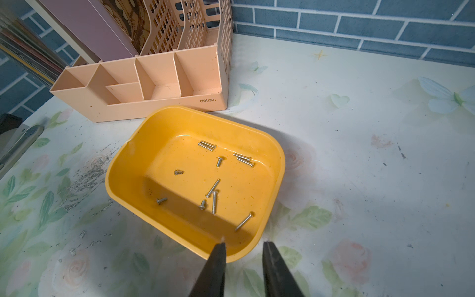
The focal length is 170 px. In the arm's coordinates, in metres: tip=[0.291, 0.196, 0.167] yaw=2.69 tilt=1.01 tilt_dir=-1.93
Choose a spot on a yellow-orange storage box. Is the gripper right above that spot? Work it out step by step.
Yellow-orange storage box: pixel (278, 164)
Going straight down, the gripper lands at: (254, 254)
Offset right in the image ~ 0.037 m
Offset up in the image ~ 0.101 m
Image right, in the arm's axes = (cos(yaw), sin(yaw)) = (cos(2.69), sin(2.69)) = (-0.900, 0.436)
Image up, in the arm's axes = (-sin(yaw), cos(yaw)) = (-0.436, -0.900)
Move = offset right * image right + offset up * image up = 0.037 * (-0.900, 0.436) + 0.101 * (-0.436, -0.900) = (-0.077, -0.075) m
Goal = tip + move = (0.291, 0.196) + (-0.077, -0.075) = (0.214, 0.121) m
Distance to move = sqrt((-0.077)**2 + (-0.075)**2) = 0.107 m
Lined up (within 0.02 m)? 0.107 >= 0.02, so no
